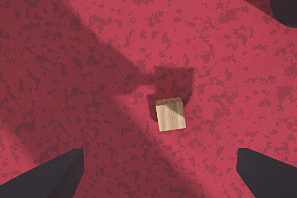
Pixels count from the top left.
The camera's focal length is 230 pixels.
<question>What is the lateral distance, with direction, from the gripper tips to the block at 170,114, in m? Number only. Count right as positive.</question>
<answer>0.013</answer>
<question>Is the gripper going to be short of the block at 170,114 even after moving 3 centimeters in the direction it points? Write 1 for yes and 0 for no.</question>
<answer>1</answer>
